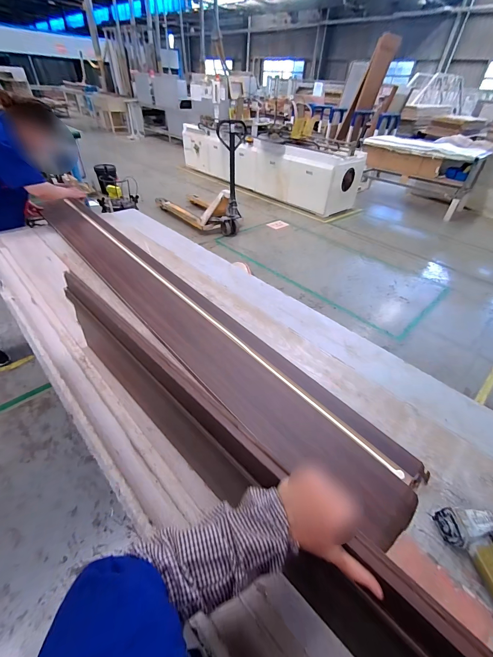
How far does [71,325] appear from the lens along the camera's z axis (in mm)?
1016

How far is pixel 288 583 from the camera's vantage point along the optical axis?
0.498 meters

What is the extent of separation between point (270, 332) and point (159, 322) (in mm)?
411

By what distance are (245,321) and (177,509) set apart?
0.648 metres

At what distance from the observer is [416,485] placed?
651 mm

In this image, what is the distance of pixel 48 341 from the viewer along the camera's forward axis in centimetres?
90.6

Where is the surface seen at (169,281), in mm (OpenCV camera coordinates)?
(-347, -214, 1264)

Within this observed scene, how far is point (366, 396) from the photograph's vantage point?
841 mm

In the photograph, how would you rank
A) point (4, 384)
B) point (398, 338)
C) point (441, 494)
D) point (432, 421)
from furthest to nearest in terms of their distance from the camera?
point (398, 338), point (4, 384), point (432, 421), point (441, 494)

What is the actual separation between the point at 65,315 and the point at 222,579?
3.461ft

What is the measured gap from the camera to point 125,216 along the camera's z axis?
6.054ft

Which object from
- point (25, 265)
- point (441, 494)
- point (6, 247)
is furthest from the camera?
point (6, 247)

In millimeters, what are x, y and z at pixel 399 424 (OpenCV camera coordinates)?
(428, 268, 780)

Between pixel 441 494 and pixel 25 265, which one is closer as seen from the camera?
pixel 441 494

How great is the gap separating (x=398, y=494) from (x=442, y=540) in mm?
107

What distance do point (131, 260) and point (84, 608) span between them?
53.10 inches

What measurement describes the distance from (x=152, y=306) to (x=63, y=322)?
0.315m

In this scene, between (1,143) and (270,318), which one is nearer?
(270,318)

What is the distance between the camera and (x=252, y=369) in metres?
0.855

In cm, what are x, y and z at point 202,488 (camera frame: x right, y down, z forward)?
(-9.6, 34.9, 61.0)

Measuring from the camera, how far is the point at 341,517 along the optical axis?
1.066ft

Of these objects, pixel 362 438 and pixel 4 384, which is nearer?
pixel 362 438

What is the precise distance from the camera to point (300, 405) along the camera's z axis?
75.5cm
